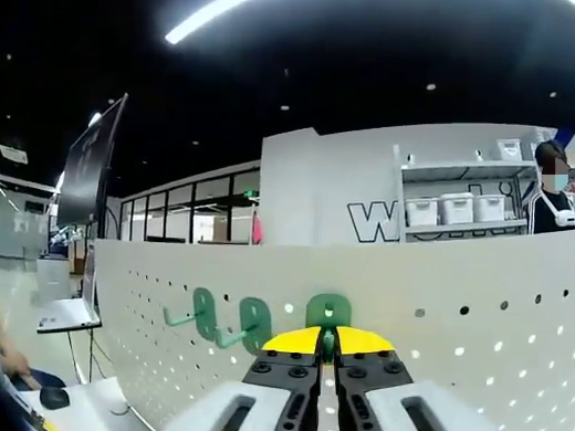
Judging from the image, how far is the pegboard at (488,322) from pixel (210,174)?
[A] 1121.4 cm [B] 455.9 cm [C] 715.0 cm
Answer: [B]
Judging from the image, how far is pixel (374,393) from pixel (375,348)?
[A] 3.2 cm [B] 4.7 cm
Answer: [A]
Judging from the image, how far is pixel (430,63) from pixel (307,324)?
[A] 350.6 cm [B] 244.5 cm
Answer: [B]
